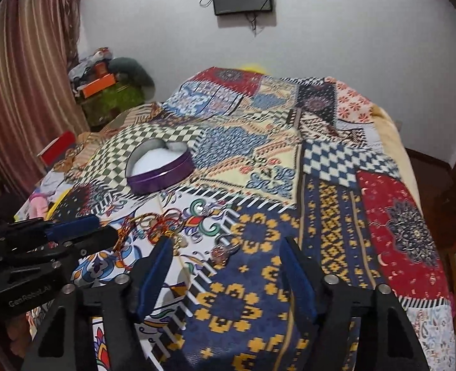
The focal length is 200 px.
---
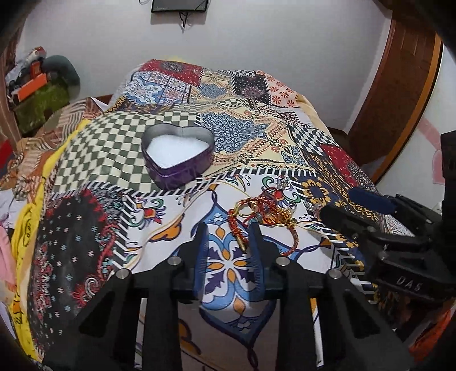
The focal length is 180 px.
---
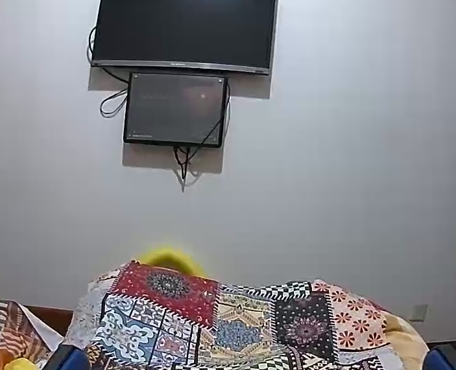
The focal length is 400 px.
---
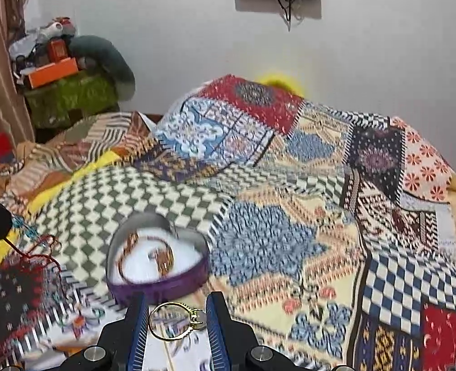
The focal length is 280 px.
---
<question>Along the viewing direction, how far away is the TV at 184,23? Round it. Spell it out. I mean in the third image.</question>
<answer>one hundred fifty-three centimetres</answer>
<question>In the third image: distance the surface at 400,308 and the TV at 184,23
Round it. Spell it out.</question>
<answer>one hundred sixty-three centimetres</answer>
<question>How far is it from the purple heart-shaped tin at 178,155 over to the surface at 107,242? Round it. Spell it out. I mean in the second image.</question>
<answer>thirteen centimetres</answer>
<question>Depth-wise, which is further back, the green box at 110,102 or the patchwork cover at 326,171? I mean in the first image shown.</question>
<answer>the green box</answer>
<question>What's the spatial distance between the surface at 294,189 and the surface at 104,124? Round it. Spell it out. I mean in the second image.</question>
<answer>thirty-one centimetres</answer>
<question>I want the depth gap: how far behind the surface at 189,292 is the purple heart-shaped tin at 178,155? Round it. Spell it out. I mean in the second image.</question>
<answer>fifteen centimetres</answer>
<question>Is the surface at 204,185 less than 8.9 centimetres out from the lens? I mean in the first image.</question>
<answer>no</answer>
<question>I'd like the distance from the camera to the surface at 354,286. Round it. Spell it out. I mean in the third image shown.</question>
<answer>one hundred seventy-three centimetres</answer>
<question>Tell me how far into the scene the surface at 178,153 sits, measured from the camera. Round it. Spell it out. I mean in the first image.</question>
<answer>twenty-nine centimetres</answer>
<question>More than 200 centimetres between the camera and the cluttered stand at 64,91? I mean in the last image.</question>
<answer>no</answer>
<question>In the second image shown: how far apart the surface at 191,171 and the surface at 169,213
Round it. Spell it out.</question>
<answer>six centimetres</answer>
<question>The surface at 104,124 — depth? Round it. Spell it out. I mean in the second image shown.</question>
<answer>twenty-three centimetres</answer>
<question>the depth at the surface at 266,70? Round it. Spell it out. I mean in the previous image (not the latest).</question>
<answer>one hundred fifty-seven centimetres</answer>
